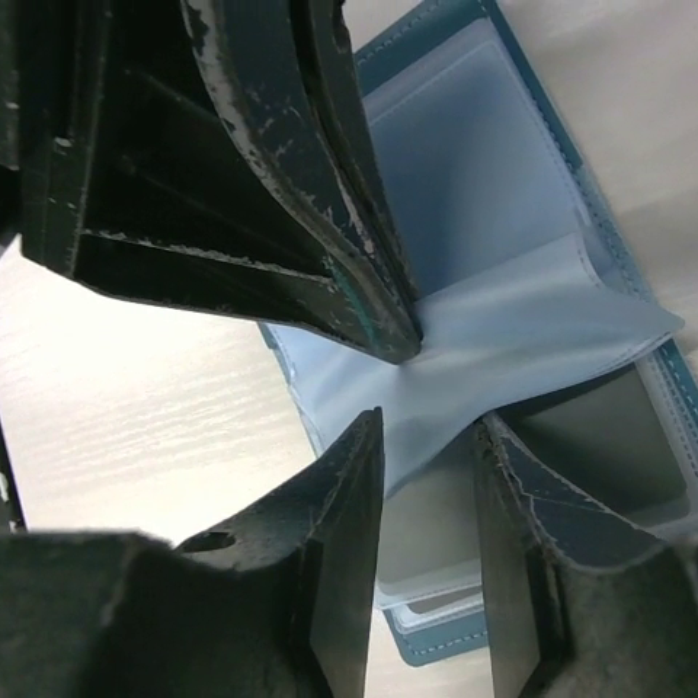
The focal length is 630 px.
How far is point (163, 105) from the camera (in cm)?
9.9
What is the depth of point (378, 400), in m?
0.17
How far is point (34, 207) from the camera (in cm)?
10.6
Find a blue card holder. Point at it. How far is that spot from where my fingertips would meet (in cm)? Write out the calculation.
Where the fingertips would meet: pixel (426, 422), depth ~ 15.0 cm
Blue card holder: pixel (502, 217), depth ~ 16.1 cm
Ahead = object depth - fingertip depth = 16.1 - 15.0 = 1.1 cm
Right of the fingertips ~ 1.9 cm
Down from the fingertips ~ -5.1 cm
Straight-line distance = sqrt(ahead**2 + right**2 + down**2) = sqrt(1.1**2 + 1.9**2 + (-5.1)**2) = 5.6 cm
